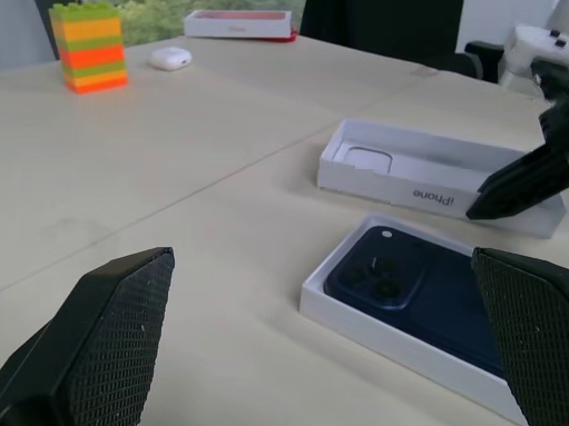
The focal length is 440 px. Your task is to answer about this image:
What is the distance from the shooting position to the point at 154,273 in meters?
0.09

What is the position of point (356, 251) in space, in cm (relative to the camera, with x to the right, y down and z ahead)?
(4.1, 2.2, 25.1)

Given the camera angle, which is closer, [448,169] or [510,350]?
[510,350]

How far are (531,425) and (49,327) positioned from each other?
0.08 metres

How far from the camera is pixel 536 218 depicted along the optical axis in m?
0.30

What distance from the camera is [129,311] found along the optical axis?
0.249 feet

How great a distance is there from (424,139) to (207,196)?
191mm

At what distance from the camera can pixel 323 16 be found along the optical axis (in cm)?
96.8

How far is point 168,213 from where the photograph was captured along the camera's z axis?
0.30 metres

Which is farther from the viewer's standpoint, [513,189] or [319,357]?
[513,189]

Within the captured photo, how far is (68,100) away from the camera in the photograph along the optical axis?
45.1 centimetres

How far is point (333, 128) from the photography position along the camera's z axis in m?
0.44

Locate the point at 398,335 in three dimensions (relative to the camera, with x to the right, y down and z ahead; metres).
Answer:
(0.052, 0.057, 0.200)

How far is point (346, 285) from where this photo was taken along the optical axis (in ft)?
0.74

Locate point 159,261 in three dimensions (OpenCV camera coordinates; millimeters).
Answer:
(-27, 11, 94)

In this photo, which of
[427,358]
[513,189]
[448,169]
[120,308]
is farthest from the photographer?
[448,169]

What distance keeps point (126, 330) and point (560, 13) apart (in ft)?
2.47

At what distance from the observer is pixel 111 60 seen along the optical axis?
0.46 meters

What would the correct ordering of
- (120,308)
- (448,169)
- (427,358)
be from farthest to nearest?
1. (448,169)
2. (427,358)
3. (120,308)

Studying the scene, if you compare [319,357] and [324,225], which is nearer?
[319,357]

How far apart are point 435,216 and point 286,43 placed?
0.49 meters

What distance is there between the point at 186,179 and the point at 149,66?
0.29 metres

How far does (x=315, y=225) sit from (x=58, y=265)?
0.523ft
